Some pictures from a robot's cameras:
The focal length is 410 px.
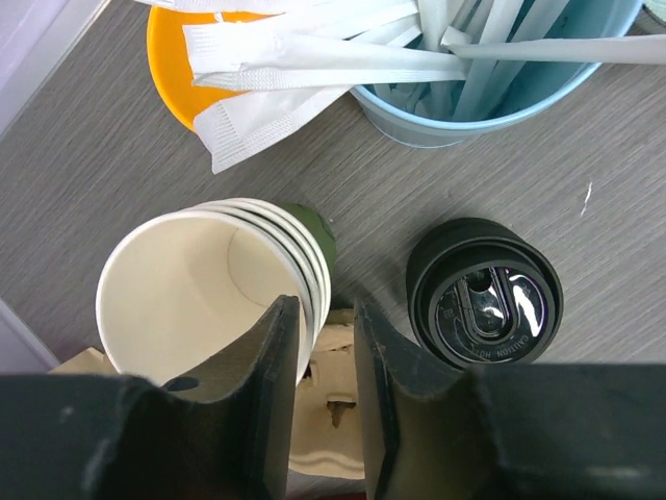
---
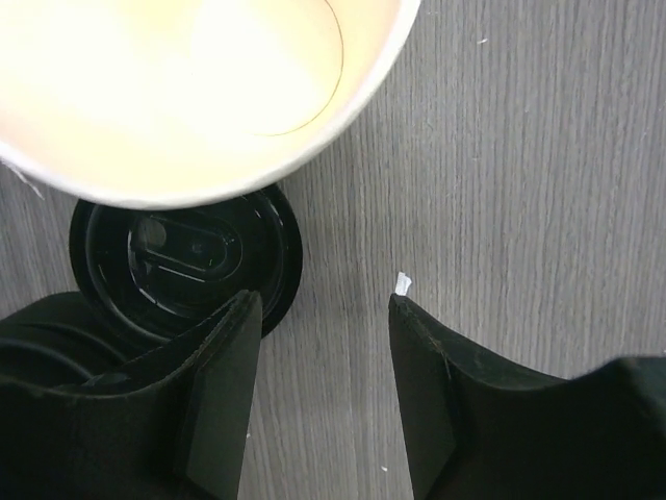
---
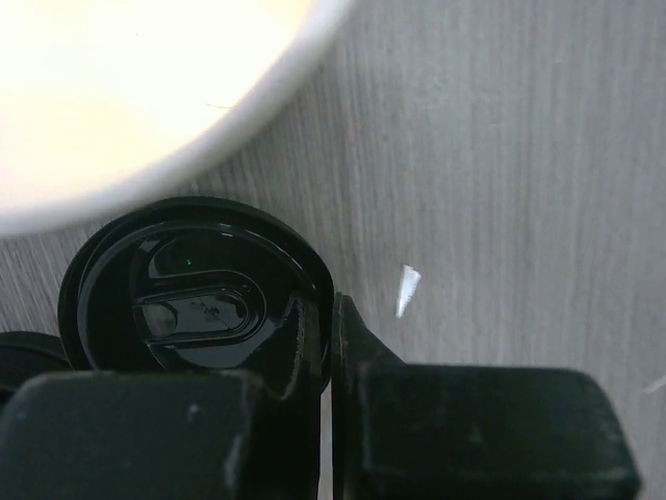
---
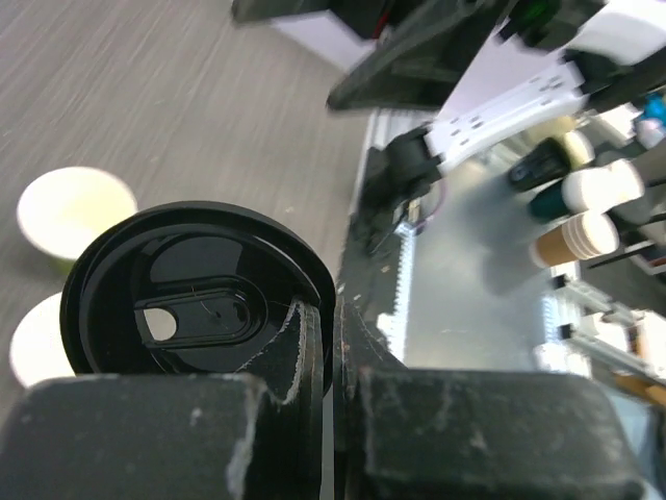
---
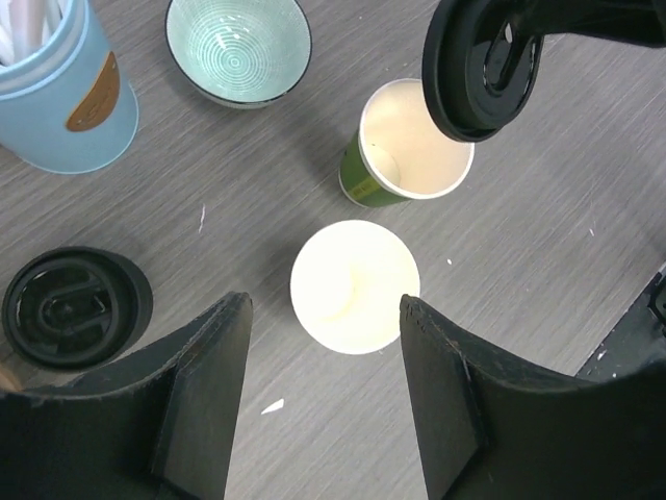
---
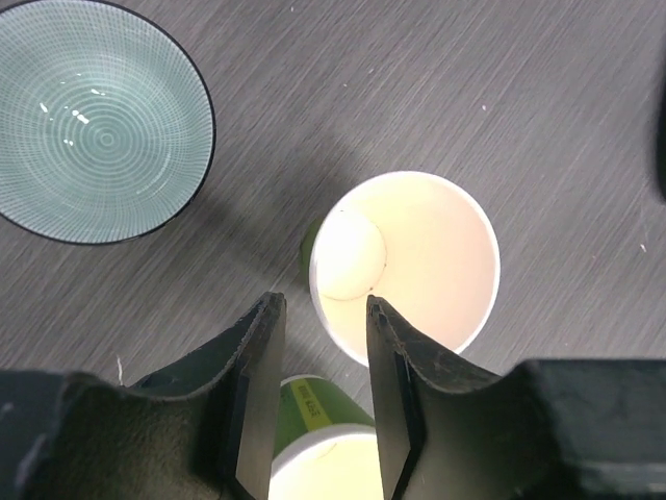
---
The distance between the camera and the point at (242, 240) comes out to 26.4cm.
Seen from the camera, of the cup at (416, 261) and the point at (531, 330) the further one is the point at (531, 330).
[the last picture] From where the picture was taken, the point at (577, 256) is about 33.4cm away.
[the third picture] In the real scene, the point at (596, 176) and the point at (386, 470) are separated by 14.8cm, point to point.
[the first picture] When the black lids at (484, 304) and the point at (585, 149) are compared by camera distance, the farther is the point at (585, 149).
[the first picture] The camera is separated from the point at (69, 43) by 31.0cm.
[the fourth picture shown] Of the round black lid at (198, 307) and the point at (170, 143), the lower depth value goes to the round black lid at (198, 307).
